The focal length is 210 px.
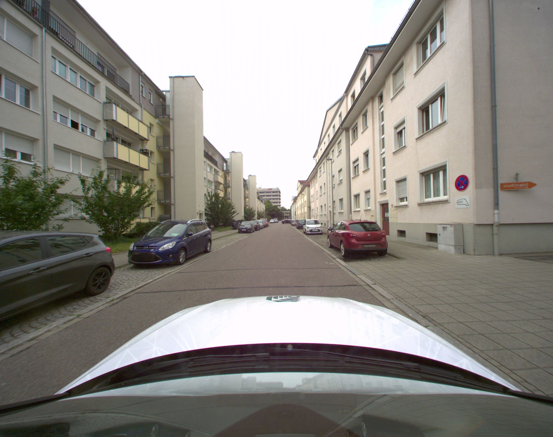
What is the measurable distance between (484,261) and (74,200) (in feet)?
59.7

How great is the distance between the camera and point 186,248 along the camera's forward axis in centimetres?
803

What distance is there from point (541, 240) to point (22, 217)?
1834 centimetres

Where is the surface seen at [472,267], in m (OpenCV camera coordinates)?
(5.11, 1.32, 5.49)

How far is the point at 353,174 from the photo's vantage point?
1924 centimetres

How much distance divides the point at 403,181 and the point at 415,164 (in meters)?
1.45

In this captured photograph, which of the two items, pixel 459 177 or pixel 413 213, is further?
pixel 413 213

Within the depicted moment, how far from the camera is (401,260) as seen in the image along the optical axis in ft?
22.8

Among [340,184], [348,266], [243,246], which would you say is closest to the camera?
[348,266]

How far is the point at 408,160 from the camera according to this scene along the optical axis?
1070 centimetres

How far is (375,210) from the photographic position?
14733mm

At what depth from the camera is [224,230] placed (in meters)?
27.7

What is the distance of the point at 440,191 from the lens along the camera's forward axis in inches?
347

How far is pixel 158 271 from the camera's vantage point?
6596 mm

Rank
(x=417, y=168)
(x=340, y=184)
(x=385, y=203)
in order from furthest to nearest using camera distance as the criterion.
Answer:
(x=340, y=184)
(x=385, y=203)
(x=417, y=168)

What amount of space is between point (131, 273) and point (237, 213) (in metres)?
31.5

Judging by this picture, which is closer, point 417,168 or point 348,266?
point 348,266

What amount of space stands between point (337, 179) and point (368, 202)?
7.15 metres

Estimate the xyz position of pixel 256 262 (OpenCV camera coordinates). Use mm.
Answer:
(-828, 1572, 7228)

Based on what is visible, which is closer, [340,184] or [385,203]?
[385,203]

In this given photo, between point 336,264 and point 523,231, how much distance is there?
21.5 feet

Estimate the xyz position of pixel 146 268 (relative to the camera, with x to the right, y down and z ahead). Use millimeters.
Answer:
(-4449, 1694, 6875)

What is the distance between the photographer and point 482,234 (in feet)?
23.2
